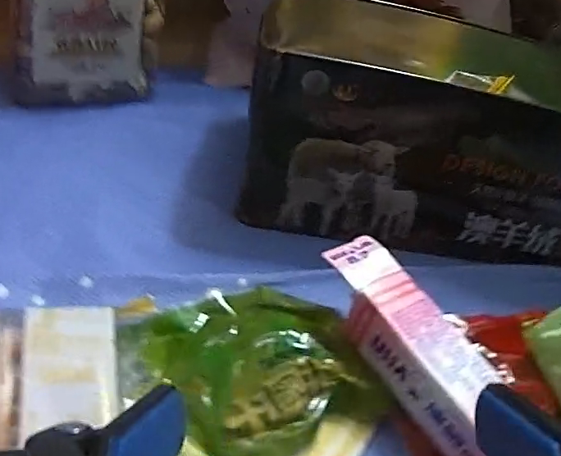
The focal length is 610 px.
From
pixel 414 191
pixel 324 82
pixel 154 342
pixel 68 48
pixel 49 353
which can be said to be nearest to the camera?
pixel 49 353

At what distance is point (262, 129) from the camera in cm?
25.0

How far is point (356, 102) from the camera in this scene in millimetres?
241

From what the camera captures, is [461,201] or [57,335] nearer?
[57,335]

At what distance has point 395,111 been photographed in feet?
0.793

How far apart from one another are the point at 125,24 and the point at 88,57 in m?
0.028

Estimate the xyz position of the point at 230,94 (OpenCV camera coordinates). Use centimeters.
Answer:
(-3.4, -8.7, 39.3)

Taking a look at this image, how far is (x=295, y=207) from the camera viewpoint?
27.0 cm

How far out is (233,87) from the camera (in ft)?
1.327

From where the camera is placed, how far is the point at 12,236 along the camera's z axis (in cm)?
23.7

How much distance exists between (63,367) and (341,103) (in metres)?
0.147

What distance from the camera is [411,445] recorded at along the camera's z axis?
0.190 metres

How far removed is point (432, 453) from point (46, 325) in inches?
5.11

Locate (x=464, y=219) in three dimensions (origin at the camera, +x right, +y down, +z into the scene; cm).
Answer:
(8.3, -0.4, 26.8)

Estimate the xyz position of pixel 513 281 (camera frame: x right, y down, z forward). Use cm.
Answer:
(10.8, 2.5, 26.8)

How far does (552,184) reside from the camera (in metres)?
0.255

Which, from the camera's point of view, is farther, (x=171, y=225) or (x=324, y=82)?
(x=171, y=225)

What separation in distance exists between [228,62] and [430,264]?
8.45 inches

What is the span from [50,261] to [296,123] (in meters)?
0.113

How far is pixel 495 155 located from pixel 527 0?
0.235 m

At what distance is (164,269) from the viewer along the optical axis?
0.241 m

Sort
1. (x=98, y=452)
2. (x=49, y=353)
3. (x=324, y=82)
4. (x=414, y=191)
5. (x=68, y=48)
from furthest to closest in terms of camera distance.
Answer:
(x=68, y=48)
(x=414, y=191)
(x=324, y=82)
(x=49, y=353)
(x=98, y=452)

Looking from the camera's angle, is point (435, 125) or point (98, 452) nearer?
point (98, 452)
